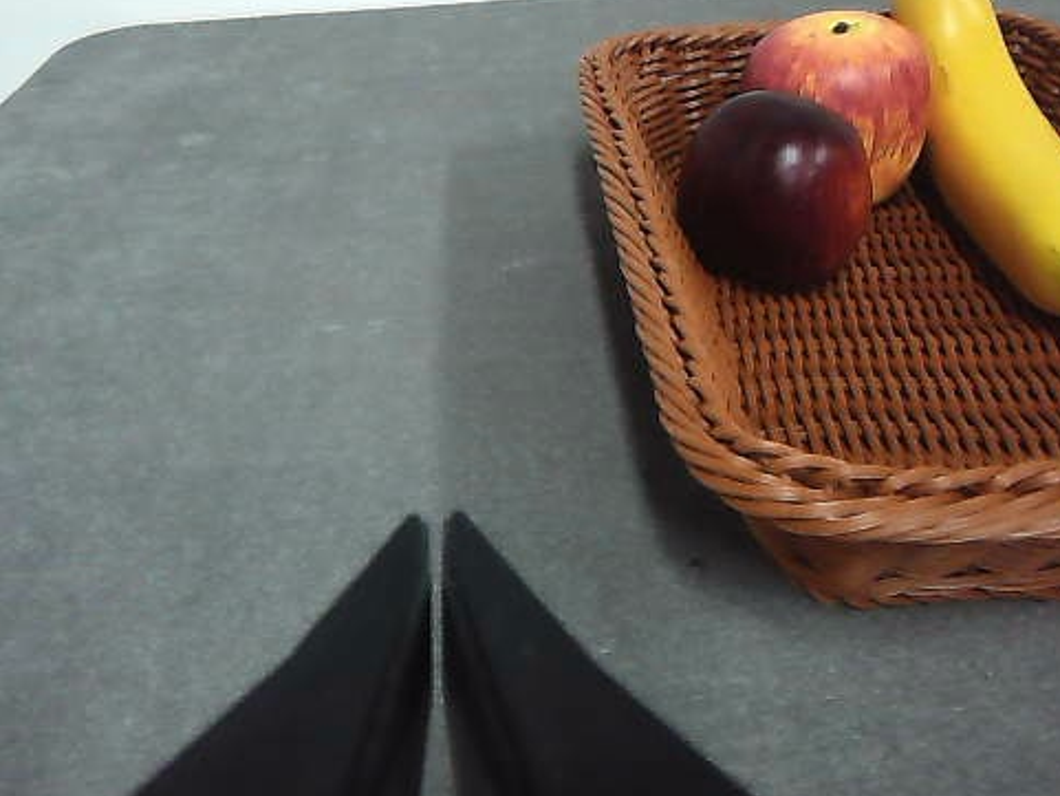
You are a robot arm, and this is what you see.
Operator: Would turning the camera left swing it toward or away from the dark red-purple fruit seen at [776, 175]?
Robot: away from
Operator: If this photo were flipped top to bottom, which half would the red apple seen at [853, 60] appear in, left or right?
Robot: right
